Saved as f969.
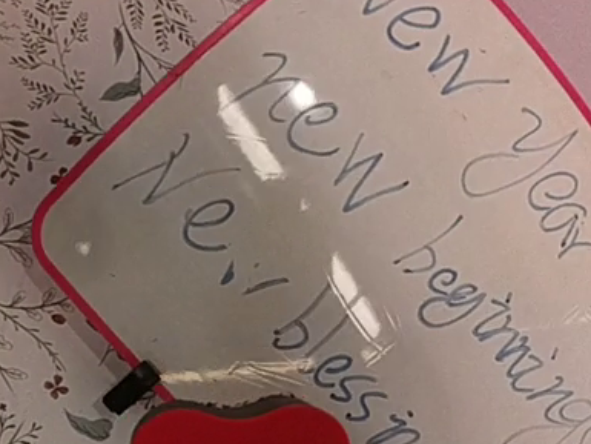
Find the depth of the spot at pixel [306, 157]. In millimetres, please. approximately 254 mm
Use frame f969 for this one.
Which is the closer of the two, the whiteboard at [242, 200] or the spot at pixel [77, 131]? the whiteboard at [242, 200]
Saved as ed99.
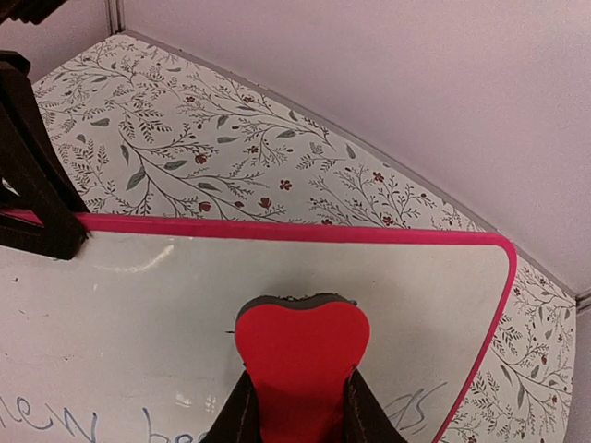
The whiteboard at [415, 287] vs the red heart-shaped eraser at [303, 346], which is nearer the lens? the red heart-shaped eraser
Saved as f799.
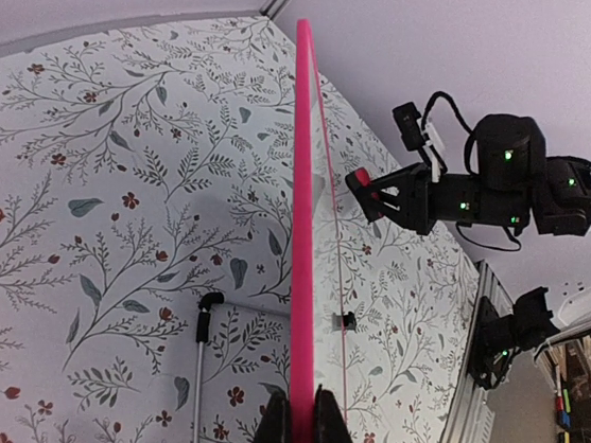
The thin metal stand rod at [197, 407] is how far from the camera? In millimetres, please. approximately 262 mm
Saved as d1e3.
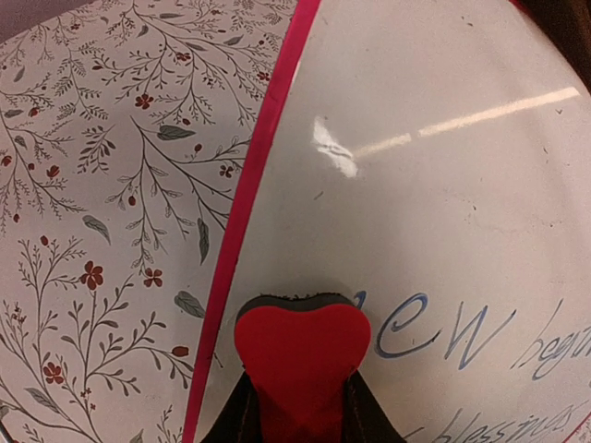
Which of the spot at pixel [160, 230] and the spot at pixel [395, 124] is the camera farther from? the spot at pixel [160, 230]
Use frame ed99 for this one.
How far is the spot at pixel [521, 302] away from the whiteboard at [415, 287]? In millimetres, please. approximately 424 mm
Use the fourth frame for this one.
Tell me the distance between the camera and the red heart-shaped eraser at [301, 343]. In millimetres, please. approximately 81 mm
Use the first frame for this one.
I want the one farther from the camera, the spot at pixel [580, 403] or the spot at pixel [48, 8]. the spot at pixel [48, 8]
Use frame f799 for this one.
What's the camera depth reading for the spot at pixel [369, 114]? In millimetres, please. approximately 720 mm
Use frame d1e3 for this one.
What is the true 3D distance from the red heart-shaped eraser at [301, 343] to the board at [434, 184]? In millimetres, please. approximately 60 mm
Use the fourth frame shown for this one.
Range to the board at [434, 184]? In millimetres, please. approximately 88 mm
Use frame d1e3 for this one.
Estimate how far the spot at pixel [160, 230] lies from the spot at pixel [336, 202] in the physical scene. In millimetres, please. approximately 169 mm
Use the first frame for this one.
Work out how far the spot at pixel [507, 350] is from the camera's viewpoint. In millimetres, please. approximately 261 mm
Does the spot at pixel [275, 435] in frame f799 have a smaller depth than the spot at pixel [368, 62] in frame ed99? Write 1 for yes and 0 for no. 1
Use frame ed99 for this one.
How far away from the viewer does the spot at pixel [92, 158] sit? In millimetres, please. approximately 356 mm
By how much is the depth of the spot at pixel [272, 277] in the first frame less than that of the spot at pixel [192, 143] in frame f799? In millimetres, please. 135 mm
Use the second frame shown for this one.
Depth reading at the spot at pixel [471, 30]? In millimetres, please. approximately 299 mm
